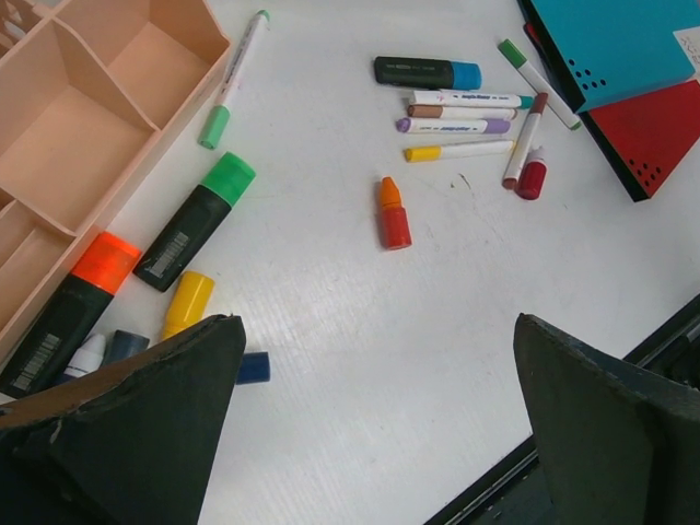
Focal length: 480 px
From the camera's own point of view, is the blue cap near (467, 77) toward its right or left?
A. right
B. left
A.

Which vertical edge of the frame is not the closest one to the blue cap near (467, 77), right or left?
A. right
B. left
B.

